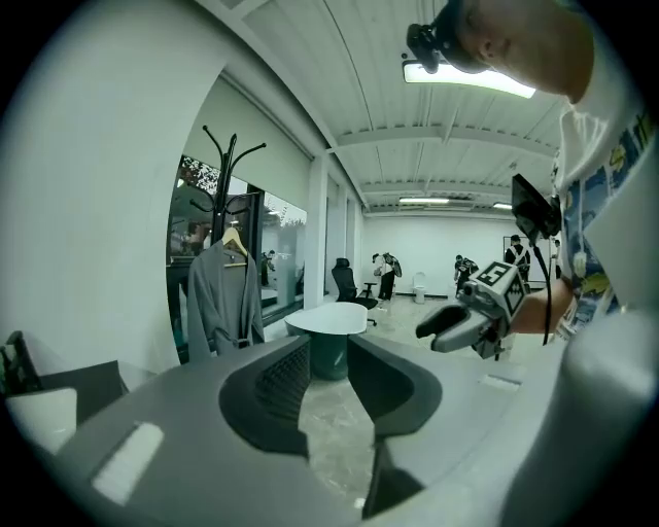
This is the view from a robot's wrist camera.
Estimate the distance from the camera to the spot at pixel [331, 172].
=> approximately 96.2 inches
In this picture, how far from the camera is the spot at pixel [371, 155]?
=> approximately 91.4 inches
Depth-wise, the spot at pixel [255, 159] or the spot at pixel [186, 265]: which comes first?
=> the spot at pixel [186, 265]
In this image, which is closer: the spot at pixel [226, 144] or the spot at pixel [213, 139]?
=> the spot at pixel [213, 139]
Tell me how far into the scene the spot at pixel [418, 274] sits, measured from the camera.
=> approximately 158.0 inches
